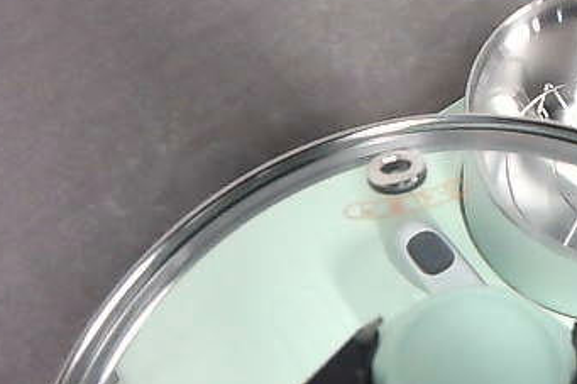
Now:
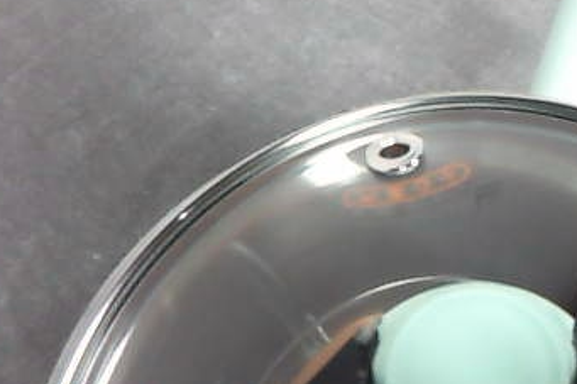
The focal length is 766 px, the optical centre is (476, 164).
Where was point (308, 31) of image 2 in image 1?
out of view
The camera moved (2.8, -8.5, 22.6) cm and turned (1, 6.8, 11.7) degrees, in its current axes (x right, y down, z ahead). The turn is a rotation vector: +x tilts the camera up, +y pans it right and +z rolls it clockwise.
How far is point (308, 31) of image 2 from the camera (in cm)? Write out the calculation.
Same point in image 1: out of view, so can't triangulate
Estimated depth ≈ 36.8 cm
